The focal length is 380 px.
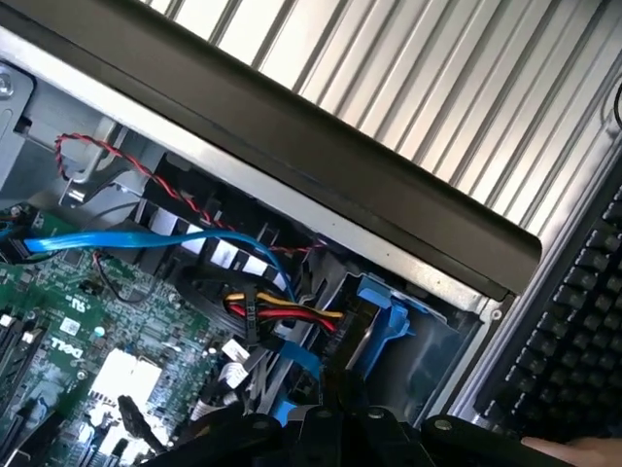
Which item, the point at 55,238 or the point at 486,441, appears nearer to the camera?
the point at 486,441

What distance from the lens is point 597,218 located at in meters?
0.342

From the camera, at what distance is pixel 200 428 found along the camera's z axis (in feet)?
0.842

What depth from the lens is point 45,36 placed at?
15.0 centimetres

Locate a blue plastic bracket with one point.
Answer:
[384,311]

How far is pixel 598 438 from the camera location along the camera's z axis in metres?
0.346

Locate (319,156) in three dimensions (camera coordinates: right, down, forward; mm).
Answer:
(4, -35, 163)

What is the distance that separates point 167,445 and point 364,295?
0.258 metres

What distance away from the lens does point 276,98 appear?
0.531 ft

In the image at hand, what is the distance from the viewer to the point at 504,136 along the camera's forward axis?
34.6 cm

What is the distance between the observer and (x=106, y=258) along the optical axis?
0.293 meters

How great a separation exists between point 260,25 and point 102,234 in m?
0.225

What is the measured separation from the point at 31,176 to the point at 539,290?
1.388ft

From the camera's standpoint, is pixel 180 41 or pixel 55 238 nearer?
pixel 180 41

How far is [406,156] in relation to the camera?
0.340 meters

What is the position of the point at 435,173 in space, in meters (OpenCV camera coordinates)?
(0.113, -0.058, 0.345)

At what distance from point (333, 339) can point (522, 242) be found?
0.100 meters

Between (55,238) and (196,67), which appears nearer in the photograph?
(196,67)
